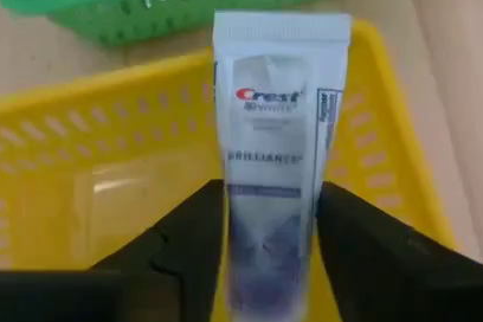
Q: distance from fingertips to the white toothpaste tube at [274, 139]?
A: That's about 2.5 cm.
